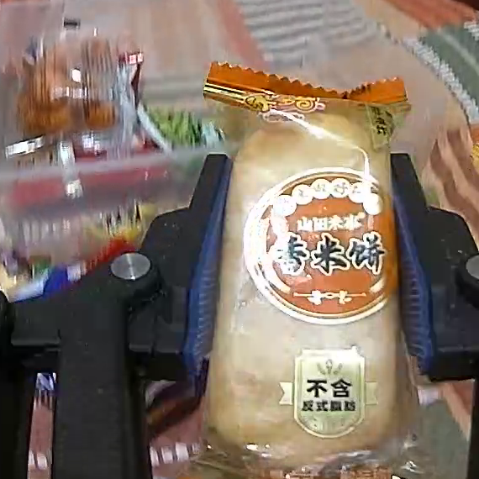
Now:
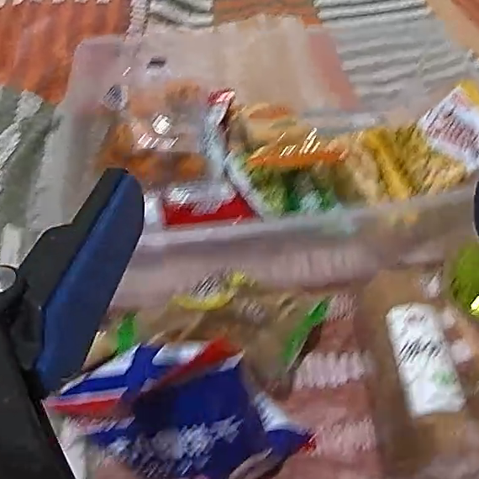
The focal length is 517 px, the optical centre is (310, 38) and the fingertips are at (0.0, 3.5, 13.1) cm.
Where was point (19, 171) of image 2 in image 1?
out of view
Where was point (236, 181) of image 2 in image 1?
[146, 129]
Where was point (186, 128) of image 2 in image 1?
[97, 78]
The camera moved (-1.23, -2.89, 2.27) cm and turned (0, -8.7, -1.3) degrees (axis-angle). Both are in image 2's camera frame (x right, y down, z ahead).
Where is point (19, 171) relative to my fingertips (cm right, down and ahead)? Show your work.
Same point in image 1: out of view, so can't triangulate
Depth by eye ≈ 28.7 cm
Right of the camera ≈ -18.7 cm
Down from the camera ≈ 8.5 cm
From the fingertips = (right, down, depth) − fingertips = (-18.7, 8.5, 28.7) − (0.0, 3.5, 13.1) = (-18.7, 5.0, 15.6) cm
Is that point where the fingertips would close? no
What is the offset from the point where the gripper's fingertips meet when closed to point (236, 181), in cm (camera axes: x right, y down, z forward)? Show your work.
Same point in image 1: (146, 129)
Lens distortion: small
Without the rotation = (146, 129) rotated by (0, 8.7, 1.3) degrees = (227, 123)
Disparity in y = 123 − 181 = -58 px
Pixels from centre = 123 − 38 = 85 px
Depth = (focal length × move down − pixels from centre × move ahead) / disparity = (517 × (-2.89) − 85 × 2.27) / (-58) = (-1494.13 − 192.95) / (-58) = -1687.08 / (-58) = 29.1 cm
Right of the camera ≈ -4.3 cm
Down from the camera ≈ 8.3 cm
From the fingertips = (right, down, depth) − fingertips = (-4.3, 8.3, 29.1) − (0.0, 3.5, 13.1) = (-4.3, 4.8, 16.0) cm
Is that point where the fingertips would close? no
